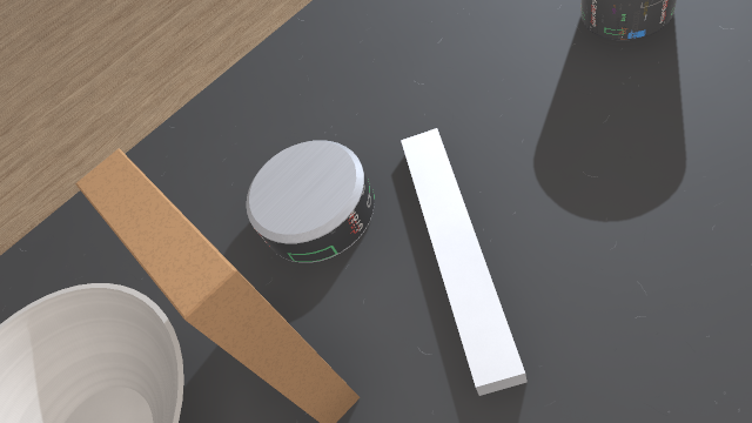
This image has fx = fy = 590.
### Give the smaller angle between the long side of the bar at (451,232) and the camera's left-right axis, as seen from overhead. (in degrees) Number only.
79

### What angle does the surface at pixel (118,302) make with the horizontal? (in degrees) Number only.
53

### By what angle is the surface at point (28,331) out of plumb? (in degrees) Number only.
39

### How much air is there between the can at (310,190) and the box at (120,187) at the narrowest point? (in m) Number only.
0.03

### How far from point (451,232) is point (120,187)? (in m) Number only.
0.20

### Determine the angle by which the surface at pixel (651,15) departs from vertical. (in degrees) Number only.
0

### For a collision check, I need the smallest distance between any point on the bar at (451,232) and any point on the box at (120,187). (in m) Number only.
0.07

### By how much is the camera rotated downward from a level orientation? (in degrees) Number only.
53

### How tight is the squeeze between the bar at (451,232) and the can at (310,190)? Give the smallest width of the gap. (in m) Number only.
0.03

